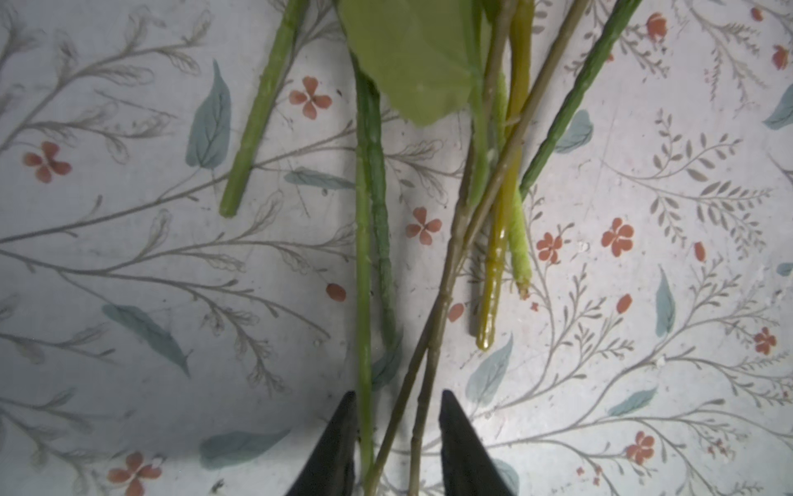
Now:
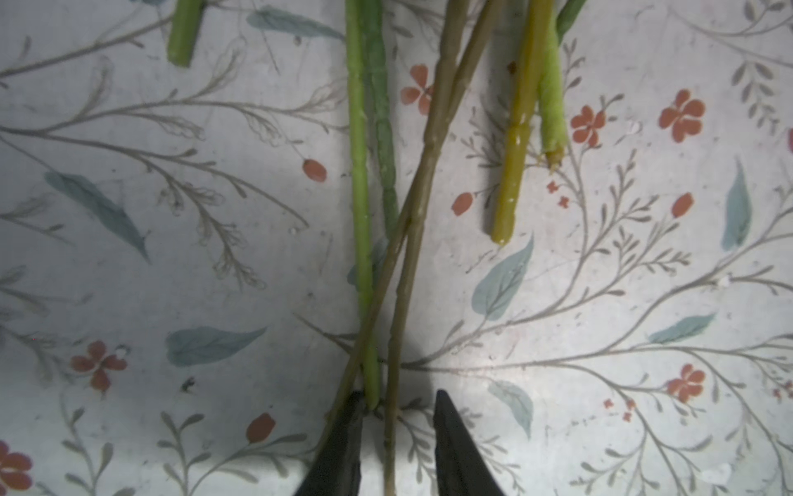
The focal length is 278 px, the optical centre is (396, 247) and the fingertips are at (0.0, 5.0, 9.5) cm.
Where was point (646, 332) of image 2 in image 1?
[605, 407]
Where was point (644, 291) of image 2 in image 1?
[601, 373]
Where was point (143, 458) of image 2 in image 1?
out of view
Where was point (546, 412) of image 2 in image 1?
[530, 483]
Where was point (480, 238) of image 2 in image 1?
[470, 339]
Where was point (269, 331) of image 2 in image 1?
[293, 431]
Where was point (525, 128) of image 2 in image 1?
[500, 261]
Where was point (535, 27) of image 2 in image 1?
[505, 195]
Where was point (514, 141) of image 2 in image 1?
[492, 271]
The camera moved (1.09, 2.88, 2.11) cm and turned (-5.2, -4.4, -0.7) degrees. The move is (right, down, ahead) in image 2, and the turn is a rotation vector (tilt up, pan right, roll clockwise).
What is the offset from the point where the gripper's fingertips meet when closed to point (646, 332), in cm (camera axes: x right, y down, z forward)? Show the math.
Match in image 1: (605, 407)
Lens distortion: small, but non-square pixels can throw off triangulation
Estimated depth ≈ 10.6 cm
Right of the camera ≈ 9.6 cm
Down from the camera ≈ 3.0 cm
From the fingertips = (right, down, depth) - fingertips = (9.6, 3.0, 10.6) - (0.0, 5.0, 9.5) = (9.6, -2.0, 1.1) cm
Would closing now pinch that exact spot? no
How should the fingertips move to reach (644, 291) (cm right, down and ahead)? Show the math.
Match in image 1: (601, 373)
Lens distortion: small, but non-square pixels can throw off triangulation
Estimated depth ≈ 10.4 cm
Right of the camera = (x - centre x) × depth / focal length = (644 - 396) × 10.4 / 278 = 9.3 cm
Down from the camera = (y - centre y) × depth / focal length = (291 - 247) × 10.4 / 278 = 1.6 cm
From the fingertips = (right, down, depth) - fingertips = (9.3, 1.6, 10.4) - (0.0, 5.0, 9.5) = (9.3, -3.4, 0.9) cm
Would closing now pinch that exact spot? no
